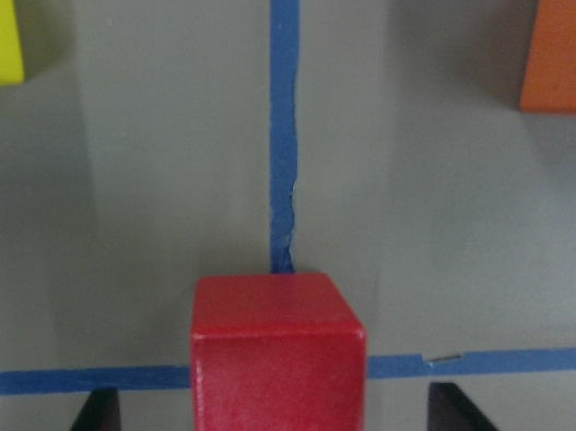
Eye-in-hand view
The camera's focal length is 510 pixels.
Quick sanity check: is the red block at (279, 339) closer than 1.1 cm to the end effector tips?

No

